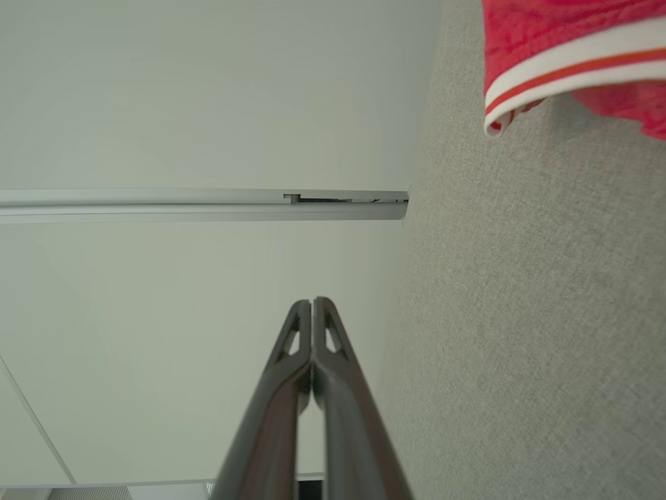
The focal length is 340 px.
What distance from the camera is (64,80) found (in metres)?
0.472

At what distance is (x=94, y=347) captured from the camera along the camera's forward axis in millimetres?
657

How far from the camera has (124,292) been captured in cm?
61.7

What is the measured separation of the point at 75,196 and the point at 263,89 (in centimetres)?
36.3

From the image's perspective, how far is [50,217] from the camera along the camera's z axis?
1.790 ft

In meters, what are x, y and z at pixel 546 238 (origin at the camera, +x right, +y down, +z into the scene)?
(0.116, -0.006, 0.194)

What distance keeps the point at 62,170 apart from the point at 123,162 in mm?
103

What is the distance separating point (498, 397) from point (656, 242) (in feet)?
0.472

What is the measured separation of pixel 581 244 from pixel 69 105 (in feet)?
2.133

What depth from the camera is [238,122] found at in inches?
20.94

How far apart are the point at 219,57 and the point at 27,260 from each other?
49.8cm

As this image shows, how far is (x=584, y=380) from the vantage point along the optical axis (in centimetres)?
16.4

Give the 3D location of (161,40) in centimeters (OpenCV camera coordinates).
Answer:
(-25.1, -30.8, 47.4)

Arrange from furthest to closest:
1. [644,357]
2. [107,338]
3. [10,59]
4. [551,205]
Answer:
[107,338] → [10,59] → [551,205] → [644,357]

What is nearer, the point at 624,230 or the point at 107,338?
the point at 624,230

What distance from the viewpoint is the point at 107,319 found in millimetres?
634

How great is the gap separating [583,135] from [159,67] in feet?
1.769

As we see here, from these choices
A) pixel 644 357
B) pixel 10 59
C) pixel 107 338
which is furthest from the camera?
pixel 107 338

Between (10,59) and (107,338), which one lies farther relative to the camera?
(107,338)

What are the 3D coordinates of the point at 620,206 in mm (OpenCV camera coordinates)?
(120, -18, 149)

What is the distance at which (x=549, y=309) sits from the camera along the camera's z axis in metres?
0.189

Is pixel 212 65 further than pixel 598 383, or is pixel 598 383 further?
pixel 212 65

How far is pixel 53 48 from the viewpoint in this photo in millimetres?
455
